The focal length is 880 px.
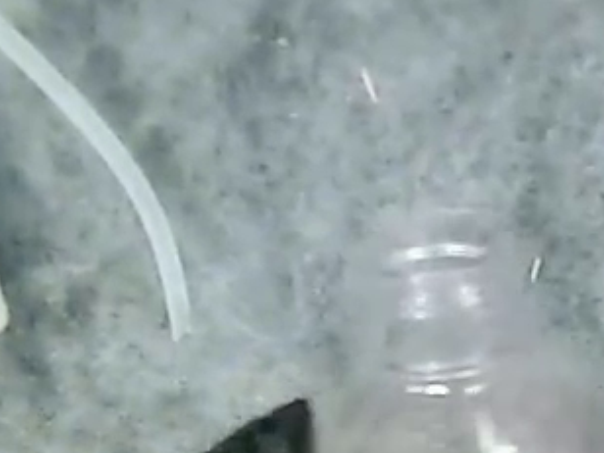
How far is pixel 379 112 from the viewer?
4.76 inches

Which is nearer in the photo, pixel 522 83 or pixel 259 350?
pixel 522 83

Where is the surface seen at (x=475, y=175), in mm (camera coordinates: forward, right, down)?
(121, 24, -7)

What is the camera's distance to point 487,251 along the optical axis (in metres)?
0.126

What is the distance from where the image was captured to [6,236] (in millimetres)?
139

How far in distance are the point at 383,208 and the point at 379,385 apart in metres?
0.025

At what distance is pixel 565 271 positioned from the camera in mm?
124

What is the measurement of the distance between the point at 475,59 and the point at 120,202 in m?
0.055

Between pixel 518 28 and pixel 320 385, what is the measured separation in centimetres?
5.8

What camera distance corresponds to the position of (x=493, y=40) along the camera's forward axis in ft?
0.376

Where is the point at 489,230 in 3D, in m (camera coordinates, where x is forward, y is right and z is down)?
(0.124, 0.027, 0.000)

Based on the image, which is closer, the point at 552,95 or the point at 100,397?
the point at 552,95

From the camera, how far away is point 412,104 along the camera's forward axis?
12.0 cm

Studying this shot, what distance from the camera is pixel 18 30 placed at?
0.418 feet

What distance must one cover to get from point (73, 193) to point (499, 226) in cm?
6.2

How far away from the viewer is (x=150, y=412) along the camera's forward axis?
14.7 centimetres

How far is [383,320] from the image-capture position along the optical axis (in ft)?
0.414

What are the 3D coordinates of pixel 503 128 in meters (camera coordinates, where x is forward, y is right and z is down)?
(0.118, 0.027, -0.013)

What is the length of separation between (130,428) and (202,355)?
0.78 inches
